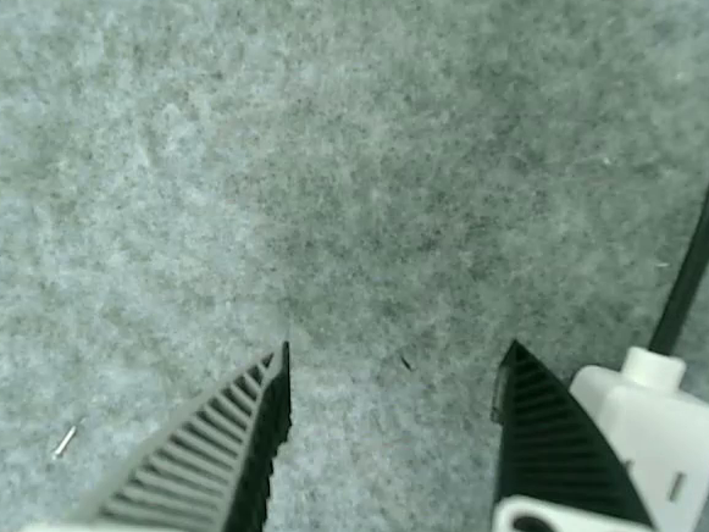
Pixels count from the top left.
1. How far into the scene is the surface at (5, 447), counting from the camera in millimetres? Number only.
121
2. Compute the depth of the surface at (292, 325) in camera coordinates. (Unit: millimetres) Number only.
116
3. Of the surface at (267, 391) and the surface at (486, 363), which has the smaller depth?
surface at (267, 391)
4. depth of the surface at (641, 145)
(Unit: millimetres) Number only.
110
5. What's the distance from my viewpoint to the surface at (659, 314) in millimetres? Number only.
118
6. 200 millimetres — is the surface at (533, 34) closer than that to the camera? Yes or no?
yes
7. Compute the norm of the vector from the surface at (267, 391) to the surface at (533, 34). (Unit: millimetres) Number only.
82
